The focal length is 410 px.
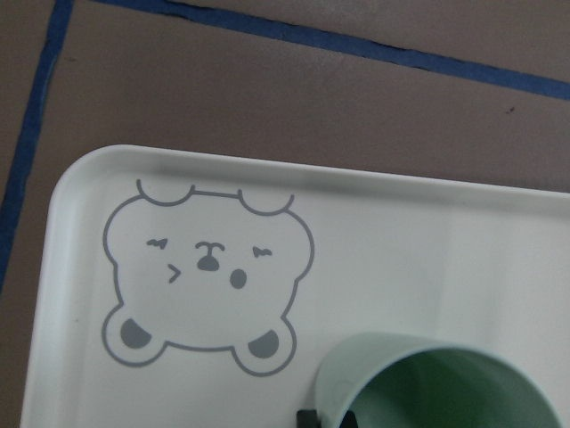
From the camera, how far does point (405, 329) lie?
0.205 m

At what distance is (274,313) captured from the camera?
7.95 inches

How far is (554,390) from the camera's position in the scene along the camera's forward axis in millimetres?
207

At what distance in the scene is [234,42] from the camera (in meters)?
0.212

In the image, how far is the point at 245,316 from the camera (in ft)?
0.659

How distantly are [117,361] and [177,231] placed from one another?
0.067 meters

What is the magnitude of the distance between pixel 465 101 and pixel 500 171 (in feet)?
0.136

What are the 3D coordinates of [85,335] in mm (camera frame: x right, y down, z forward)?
(-94, 58, 193)

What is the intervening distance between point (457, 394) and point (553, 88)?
16.8 centimetres

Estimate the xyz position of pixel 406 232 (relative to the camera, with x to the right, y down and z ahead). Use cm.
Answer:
(6.1, 1.0, 20.9)

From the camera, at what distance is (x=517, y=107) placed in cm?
22.0

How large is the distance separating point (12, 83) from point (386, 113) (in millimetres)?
189

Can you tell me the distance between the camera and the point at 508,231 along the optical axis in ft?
0.697

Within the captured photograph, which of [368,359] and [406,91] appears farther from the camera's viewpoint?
[406,91]

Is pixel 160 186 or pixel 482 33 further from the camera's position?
pixel 482 33

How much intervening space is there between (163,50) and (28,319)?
14.7 cm

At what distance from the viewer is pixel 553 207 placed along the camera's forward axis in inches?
8.37

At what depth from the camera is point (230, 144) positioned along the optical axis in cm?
20.7

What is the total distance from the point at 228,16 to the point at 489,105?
14.5 centimetres

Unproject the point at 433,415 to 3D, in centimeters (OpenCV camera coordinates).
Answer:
(7.1, 9.7, 19.7)
